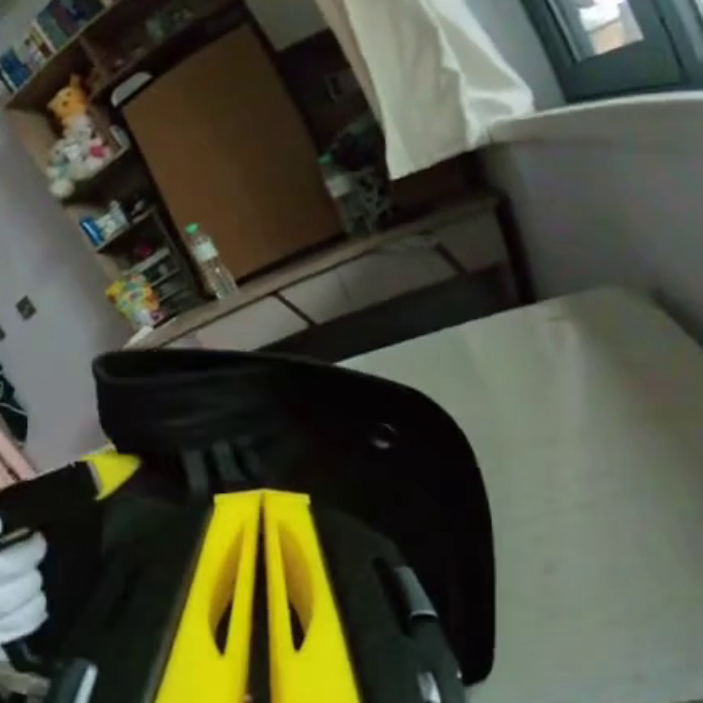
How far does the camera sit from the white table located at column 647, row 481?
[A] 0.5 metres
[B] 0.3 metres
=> [B] 0.3 metres
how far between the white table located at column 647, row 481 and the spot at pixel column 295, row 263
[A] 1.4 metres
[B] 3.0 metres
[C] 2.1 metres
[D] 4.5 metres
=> [A] 1.4 metres
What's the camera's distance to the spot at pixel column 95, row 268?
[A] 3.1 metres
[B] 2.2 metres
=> [B] 2.2 metres
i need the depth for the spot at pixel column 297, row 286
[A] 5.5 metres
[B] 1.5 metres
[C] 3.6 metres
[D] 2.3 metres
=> [B] 1.5 metres
